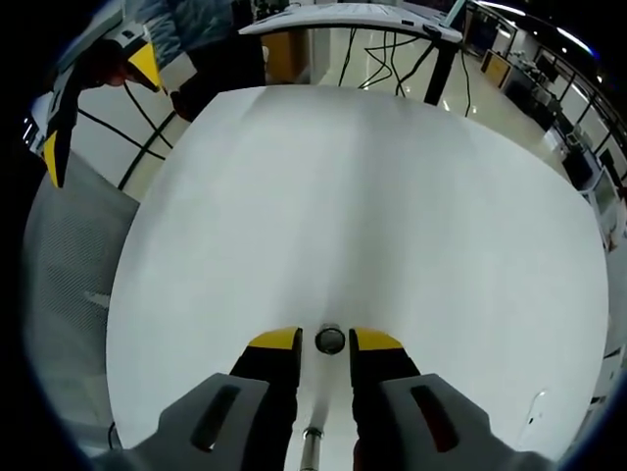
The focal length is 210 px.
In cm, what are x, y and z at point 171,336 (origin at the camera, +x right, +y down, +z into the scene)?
(-14.0, 9.0, 14.1)

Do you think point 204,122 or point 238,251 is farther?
point 204,122

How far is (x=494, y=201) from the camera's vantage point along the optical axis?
0.190m

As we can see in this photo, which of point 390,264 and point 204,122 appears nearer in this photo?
point 390,264

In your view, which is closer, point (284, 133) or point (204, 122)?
point (284, 133)

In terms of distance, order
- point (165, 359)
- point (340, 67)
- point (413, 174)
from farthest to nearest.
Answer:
point (340, 67) → point (413, 174) → point (165, 359)

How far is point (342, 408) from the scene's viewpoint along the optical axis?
12.2 centimetres

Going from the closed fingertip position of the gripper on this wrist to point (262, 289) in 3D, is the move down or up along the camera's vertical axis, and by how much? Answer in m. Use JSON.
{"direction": "up", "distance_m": 0.021}

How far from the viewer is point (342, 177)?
199mm

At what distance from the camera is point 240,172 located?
0.206 meters

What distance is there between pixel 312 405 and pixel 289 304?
8.6 centimetres

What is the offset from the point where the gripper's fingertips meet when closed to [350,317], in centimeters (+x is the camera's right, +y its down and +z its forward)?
(1.8, -0.2, 2.5)

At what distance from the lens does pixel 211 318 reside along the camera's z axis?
15.0 centimetres

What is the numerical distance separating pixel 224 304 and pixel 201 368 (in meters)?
0.066

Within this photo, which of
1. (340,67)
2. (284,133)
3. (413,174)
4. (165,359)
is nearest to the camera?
(165,359)

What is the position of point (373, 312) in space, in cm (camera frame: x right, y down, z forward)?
(4.1, 5.7, 15.1)

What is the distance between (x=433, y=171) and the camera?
0.204 m

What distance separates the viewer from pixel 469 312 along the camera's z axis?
14.6 centimetres

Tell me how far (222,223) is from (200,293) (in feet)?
0.230

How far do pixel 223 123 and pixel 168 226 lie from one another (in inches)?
6.71

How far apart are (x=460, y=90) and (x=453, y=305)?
3272 mm

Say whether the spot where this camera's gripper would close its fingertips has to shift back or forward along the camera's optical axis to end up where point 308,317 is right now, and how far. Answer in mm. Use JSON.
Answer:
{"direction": "forward", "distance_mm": 26}

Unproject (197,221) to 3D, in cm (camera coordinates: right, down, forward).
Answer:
(-12.7, -1.9, 18.5)

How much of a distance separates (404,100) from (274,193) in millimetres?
264

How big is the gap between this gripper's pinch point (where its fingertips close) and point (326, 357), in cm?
3.1

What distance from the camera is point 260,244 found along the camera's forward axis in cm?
17.4

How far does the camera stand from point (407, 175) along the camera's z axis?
0.201 meters
